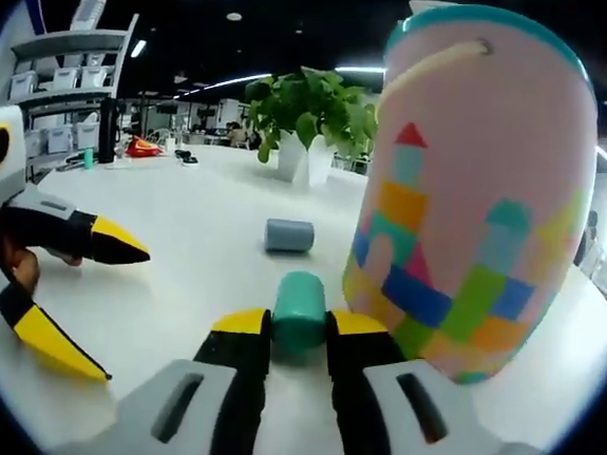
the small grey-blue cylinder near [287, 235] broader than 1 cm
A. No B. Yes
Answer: B
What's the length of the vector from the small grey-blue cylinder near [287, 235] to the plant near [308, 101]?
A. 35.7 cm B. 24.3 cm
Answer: A
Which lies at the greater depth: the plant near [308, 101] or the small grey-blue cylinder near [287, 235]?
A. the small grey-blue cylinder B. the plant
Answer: B
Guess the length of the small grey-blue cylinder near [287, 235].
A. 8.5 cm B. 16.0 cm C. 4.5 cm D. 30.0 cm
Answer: C
